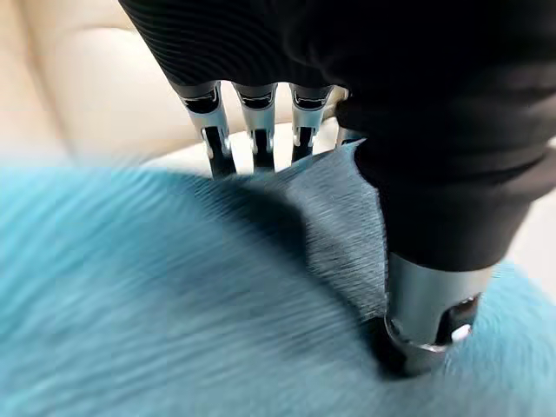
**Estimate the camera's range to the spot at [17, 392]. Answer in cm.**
Depth: 8 cm.

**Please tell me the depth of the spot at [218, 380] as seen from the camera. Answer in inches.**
Its depth is about 4 in.

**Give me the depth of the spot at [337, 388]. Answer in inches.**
About 4 in from the camera.

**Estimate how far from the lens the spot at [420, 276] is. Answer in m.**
It's 0.07 m away.

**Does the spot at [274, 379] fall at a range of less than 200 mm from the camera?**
Yes.

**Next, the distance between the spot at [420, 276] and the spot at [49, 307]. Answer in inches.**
roughly 5 in

